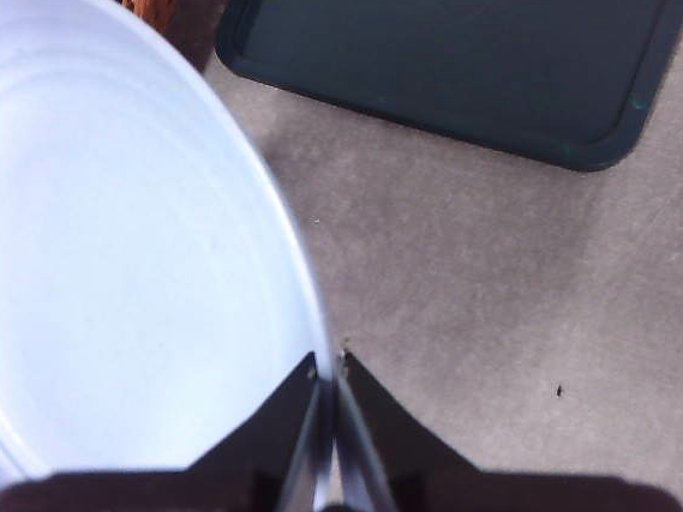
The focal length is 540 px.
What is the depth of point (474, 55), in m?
0.32
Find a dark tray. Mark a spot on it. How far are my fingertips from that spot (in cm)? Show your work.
Where the fingertips would meet: at (333, 391), depth ≈ 12.3 cm
Dark tray: at (537, 66), depth ≈ 30.6 cm
Ahead = object depth - fingertip depth = 30.6 - 12.3 = 18.3 cm
Right of the fingertips ≈ 11.6 cm
Down from the fingertips ≈ -14.0 cm
Total distance = √(ahead² + right² + down²) = √(18.3² + 11.6² + (-14.0)²) = 25.8 cm
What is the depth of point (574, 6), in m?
0.30
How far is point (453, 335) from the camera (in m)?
0.30
